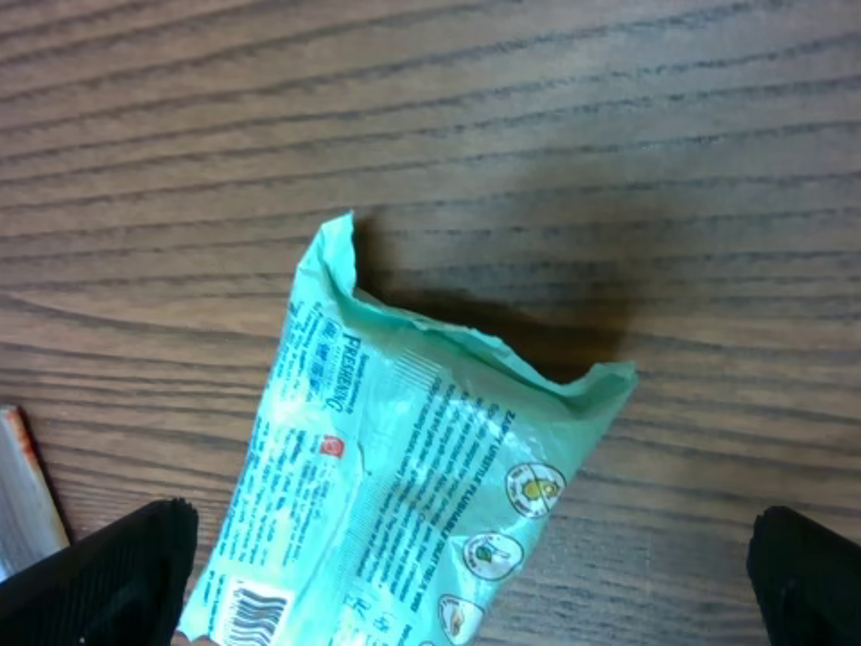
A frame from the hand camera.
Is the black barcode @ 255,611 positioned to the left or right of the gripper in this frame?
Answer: left
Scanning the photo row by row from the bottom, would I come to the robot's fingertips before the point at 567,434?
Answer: yes
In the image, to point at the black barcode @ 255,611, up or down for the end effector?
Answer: down
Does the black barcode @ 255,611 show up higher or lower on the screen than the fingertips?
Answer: lower
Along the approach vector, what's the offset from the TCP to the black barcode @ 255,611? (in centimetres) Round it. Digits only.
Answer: 3
